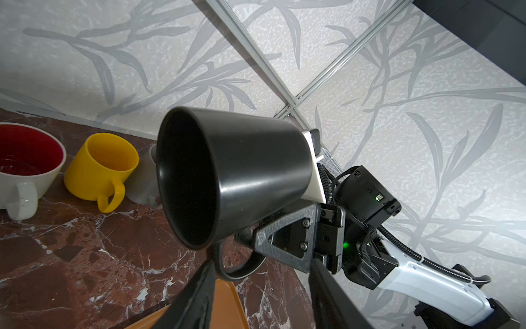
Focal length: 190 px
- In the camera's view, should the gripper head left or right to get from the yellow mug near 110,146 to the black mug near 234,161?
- right
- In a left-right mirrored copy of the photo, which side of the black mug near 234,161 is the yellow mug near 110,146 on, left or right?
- right
